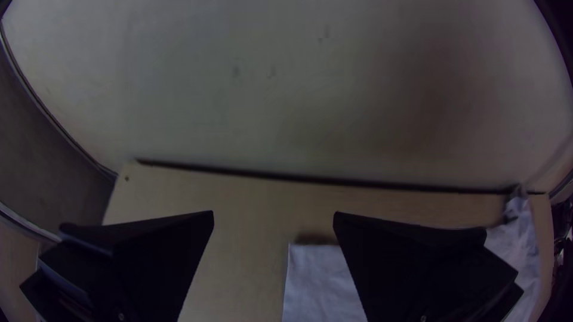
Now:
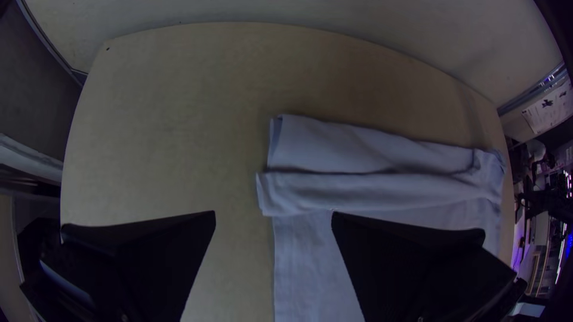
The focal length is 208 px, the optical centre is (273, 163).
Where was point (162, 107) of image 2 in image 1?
[189, 300]
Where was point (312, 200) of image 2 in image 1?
out of view
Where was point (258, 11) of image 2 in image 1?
[314, 163]
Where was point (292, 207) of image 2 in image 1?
out of view
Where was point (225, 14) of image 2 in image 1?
[270, 163]
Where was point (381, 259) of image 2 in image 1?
on the gripper
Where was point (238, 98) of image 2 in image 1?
[277, 311]
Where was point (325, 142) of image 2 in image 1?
out of view
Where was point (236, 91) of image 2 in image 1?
[275, 302]
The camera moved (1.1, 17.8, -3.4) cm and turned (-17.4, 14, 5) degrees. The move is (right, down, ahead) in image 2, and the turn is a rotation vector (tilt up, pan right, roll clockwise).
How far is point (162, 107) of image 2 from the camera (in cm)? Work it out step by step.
Match in image 1: (189, 300)
Lens distortion: too large to triangulate
Depth by eye ~ 22.7 cm
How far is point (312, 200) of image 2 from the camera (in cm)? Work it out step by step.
Match in image 1: out of view, so can't triangulate
Depth by eye ~ 21.6 cm
